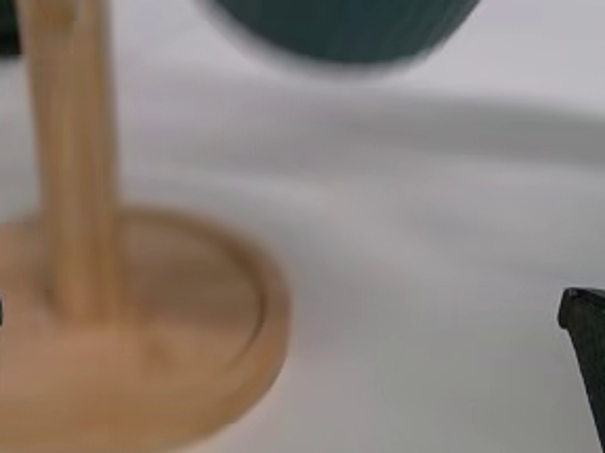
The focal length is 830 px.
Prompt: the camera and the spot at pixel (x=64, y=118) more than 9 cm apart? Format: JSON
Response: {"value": true}

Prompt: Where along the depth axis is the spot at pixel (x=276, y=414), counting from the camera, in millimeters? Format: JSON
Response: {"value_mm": 239}

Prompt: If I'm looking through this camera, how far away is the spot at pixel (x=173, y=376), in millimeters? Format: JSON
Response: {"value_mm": 235}

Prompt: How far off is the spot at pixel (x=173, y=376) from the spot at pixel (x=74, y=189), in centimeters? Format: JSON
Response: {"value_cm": 6.0}

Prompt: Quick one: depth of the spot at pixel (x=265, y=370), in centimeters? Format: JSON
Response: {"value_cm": 24.9}

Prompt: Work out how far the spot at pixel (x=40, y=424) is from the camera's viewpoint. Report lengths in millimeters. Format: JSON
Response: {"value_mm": 216}

